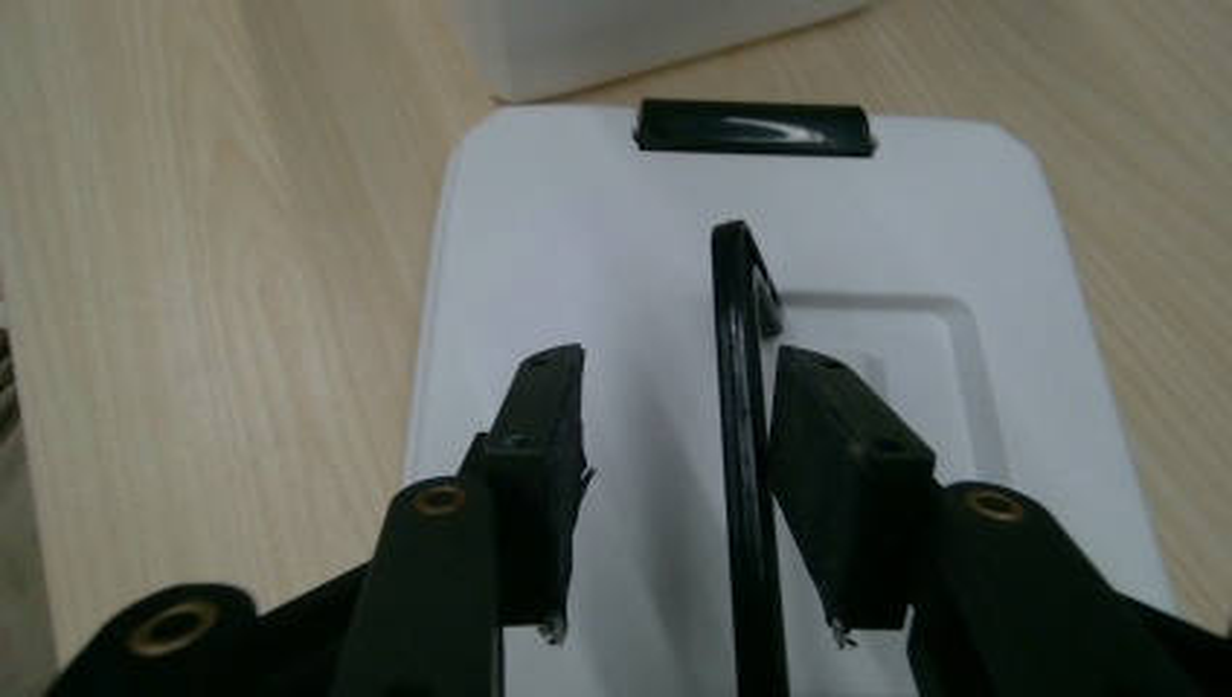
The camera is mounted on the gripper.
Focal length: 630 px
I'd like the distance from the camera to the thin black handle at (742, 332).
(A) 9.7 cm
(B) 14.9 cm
A
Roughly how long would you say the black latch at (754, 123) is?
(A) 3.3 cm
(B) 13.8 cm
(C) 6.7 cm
C
